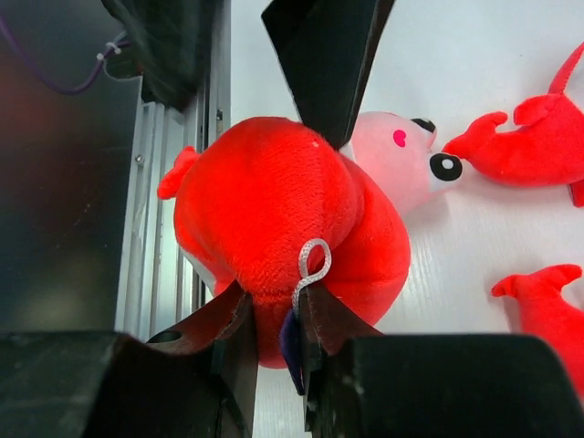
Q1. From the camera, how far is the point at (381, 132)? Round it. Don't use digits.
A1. twenty-nine centimetres

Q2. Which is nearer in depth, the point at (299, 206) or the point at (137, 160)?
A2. the point at (299, 206)

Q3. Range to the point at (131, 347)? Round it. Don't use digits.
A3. four centimetres

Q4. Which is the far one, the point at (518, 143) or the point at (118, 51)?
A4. the point at (118, 51)

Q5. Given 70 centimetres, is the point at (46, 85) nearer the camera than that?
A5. yes

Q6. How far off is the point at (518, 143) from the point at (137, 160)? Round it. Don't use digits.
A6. forty-one centimetres

